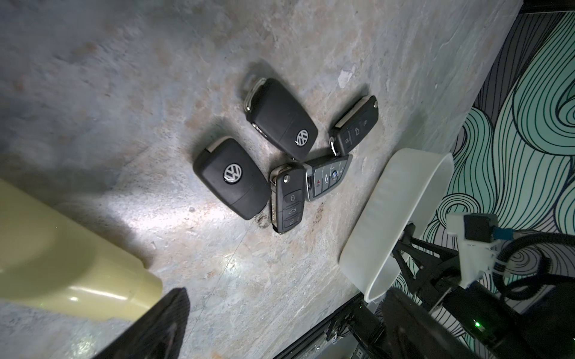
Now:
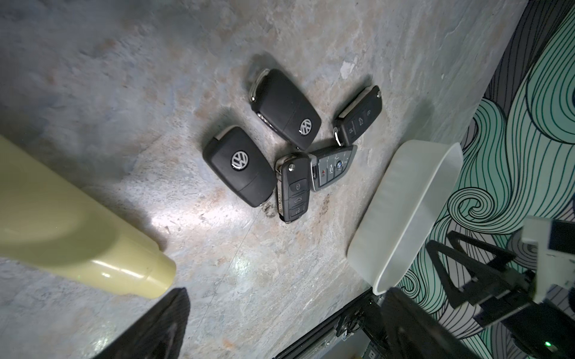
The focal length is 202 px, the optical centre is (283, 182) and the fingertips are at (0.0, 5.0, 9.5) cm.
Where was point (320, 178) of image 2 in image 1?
[315, 188]
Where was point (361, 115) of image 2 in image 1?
[357, 125]
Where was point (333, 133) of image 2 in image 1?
[329, 143]
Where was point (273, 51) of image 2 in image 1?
[270, 59]
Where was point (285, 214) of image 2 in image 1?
[278, 225]
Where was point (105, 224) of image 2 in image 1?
[82, 245]
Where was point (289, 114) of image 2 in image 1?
[286, 125]
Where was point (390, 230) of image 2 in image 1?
[383, 237]
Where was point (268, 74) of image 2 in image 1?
[265, 84]
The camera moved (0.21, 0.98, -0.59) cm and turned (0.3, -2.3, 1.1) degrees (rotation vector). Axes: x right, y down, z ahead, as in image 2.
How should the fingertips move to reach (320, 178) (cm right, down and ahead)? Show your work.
Match in image 1: (315, 188)
Lens distortion: small
Without the rotation = (315, 188) rotated by (-0.3, 2.3, -1.1) degrees = (323, 188)
Parallax in y = 188 - 178 = 10 px
Pixels from centre = 188 - 182 = 6 px
Depth = (focal length * move down - pixels from centre * move ahead) / parallax = (202 * 0.98 - 6 * (-0.59)) / 10 = (197.96 - (-3.54)) / 10 = 201.5 / 10 = 20.1 cm
Right of the camera = (x - centre x) * depth / focal length = (320 - 283) * 20.1 / 202 = 3.7 cm
Down from the camera = (y - centre y) * depth / focal length = (178 - 182) * 20.1 / 202 = -0.4 cm
From the fingertips = (right, down, depth) - fingertips = (3.7, -0.4, 20.1) - (0.0, 5.0, 9.5) = (3.7, -5.4, 10.6) cm
Between the fingers? no
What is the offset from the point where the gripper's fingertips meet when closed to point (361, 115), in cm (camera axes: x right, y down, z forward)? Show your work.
Match in image 1: (357, 125)
Lens distortion: small
Without the rotation = (357, 125) rotated by (-0.3, 2.3, -1.1) degrees = (365, 124)
Parallax in y = 124 - 115 = 9 px, too small to triangulate
Depth by eye ~ 20.4 cm
Right of the camera ~ 7.9 cm
Down from the camera ~ -6.4 cm
From the fingertips = (right, down, depth) - fingertips = (7.9, -6.4, 20.4) - (0.0, 5.0, 9.5) = (7.9, -11.4, 10.9) cm
Between the fingers? no
